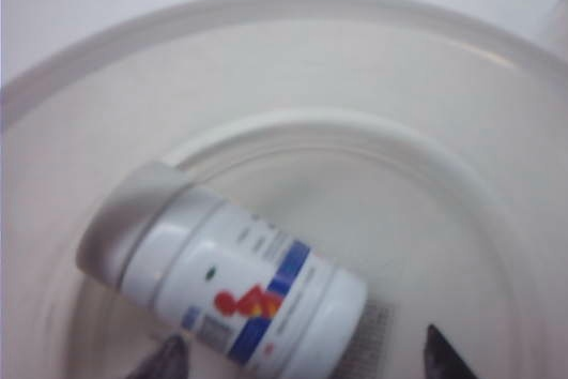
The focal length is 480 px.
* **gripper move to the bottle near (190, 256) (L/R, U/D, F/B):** 0.026 m to the left / 0.009 m up / 0.017 m forward
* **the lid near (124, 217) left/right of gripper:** left
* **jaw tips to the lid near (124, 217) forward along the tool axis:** 0.022 m
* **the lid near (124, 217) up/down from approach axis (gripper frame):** 0.015 m up
